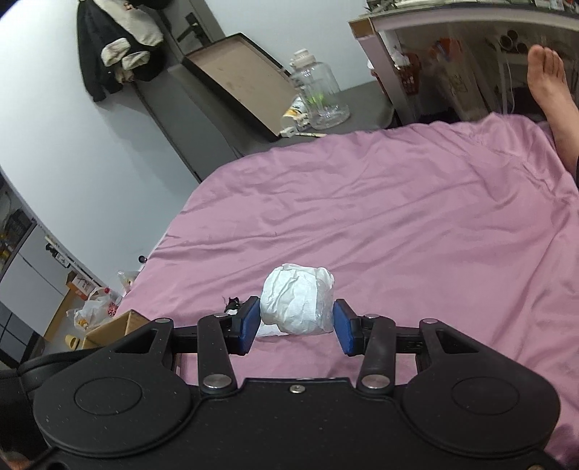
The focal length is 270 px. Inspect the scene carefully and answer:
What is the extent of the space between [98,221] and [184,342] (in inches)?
58.35

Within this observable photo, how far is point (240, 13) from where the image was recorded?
770mm

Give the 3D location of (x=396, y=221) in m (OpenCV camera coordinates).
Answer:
(0.120, -0.021, 0.315)

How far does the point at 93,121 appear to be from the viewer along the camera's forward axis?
1.058 metres

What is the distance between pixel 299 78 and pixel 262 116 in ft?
0.624

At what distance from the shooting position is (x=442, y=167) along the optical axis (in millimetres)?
340

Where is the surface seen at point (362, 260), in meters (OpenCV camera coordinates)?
(0.073, 0.024, 0.302)

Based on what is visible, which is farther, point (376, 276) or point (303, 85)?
point (303, 85)

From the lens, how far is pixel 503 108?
555 mm

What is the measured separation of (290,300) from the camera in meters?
0.134

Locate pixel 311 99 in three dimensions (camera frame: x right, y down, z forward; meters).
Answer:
(0.036, -0.377, 0.663)

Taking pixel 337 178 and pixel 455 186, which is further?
pixel 337 178

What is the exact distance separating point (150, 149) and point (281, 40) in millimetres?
1026

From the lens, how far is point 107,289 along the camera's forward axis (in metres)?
1.123

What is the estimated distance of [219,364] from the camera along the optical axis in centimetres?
6.4

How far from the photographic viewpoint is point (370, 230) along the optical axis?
327 millimetres

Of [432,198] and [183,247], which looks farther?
[183,247]

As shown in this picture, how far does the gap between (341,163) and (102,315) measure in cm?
144.2

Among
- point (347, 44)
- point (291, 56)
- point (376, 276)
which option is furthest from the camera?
point (291, 56)

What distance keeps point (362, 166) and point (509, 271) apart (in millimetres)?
283

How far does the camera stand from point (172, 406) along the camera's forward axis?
0.145 feet

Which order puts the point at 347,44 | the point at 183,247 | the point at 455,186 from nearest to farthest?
the point at 455,186
the point at 183,247
the point at 347,44

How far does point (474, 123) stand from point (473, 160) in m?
0.114
